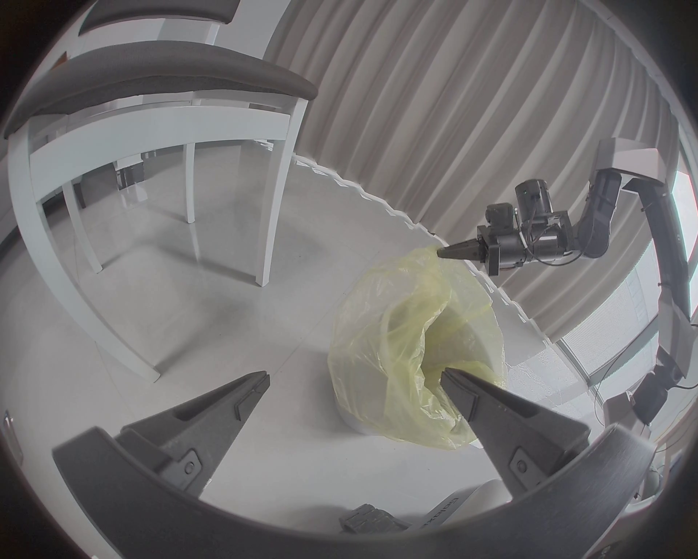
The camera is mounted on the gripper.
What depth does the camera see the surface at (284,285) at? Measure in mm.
509mm
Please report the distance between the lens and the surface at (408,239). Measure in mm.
1067mm
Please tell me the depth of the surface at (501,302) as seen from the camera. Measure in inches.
44in
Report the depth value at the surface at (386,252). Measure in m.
0.86m
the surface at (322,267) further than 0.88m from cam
no
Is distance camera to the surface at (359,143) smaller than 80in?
yes
